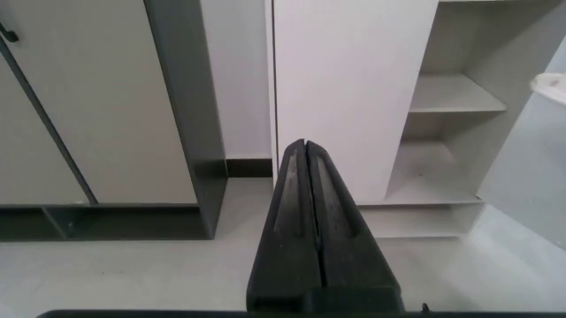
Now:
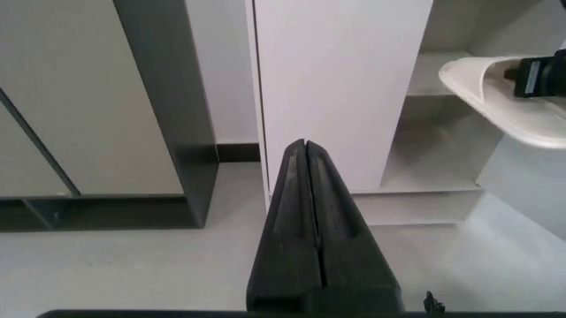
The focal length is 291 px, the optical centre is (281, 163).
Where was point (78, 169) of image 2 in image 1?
[98, 178]
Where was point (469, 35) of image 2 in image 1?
[465, 59]
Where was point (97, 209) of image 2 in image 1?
[110, 220]
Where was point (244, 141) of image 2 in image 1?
[254, 157]
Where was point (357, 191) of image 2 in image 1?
[363, 202]
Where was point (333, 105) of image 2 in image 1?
[342, 119]
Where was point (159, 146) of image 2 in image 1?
[177, 156]
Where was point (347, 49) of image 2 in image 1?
[354, 67]
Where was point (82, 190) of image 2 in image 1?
[100, 198]
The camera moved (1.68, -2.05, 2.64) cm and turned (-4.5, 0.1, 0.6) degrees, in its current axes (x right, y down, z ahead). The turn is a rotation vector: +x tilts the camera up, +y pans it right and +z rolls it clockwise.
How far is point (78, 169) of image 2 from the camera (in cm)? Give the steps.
In image 1: (98, 178)
Lens distortion: small
With the camera's turn undone = (98, 178) rotated by (4.5, -0.1, -0.6) degrees = (98, 157)
Parallax in x = 98 − 78 = 20 px
Pixels from centre = 98 − 281 = -183 px
Depth = (focal length × move right − pixels from centre × move ahead) / parallax = (291 × 1.68 − (-183) × 2.64) / 20 = (488.88 − (-483.12)) / 20 = 972 / 20 = 48.6 cm
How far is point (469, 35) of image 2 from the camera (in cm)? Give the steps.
In image 1: (465, 59)
Lens distortion: small
With the camera's turn undone = (465, 59) rotated by (4.5, -0.1, -0.6) degrees = (469, 31)
Parallax in y = 31 − 35 = -4 px, too small to triangulate
Estimated depth ≈ 55.3 cm
